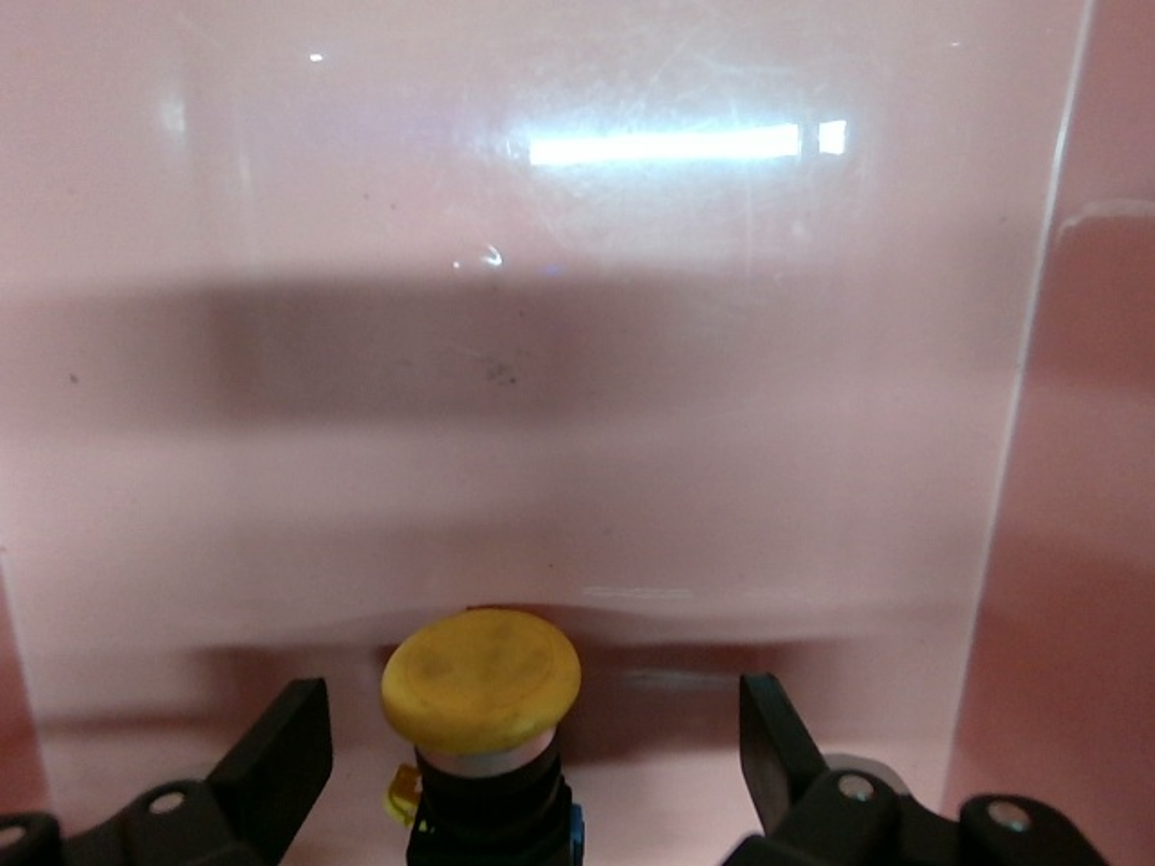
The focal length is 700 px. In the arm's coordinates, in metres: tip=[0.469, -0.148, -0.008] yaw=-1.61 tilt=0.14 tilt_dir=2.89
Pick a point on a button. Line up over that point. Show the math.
Button: at (480, 682)
Spot straight below the gripper: (536, 689)
Gap right in the picture ≈ -0.009 m
Gap up in the picture ≈ 0.016 m
Picture right, in the arm's axes = (cos(yaw), sin(yaw)) = (cos(-1.61), sin(-1.61)) = (-0.039, -0.999)
Picture up, in the arm's axes = (-sin(yaw), cos(yaw)) = (0.999, -0.039)
Move = gap right · picture right + gap up · picture up = -0.009 · (-0.039, -0.999) + 0.016 · (0.999, -0.039) = (0.016, 0.008) m
Target = tip + move = (0.469, -0.148) + (0.016, 0.008) = (0.485, -0.140) m
Length of the move = √(0.016² + 0.008²) = 0.018 m
Lined up before moving (within 0.02 m)? 0.018 < 0.02, so yes
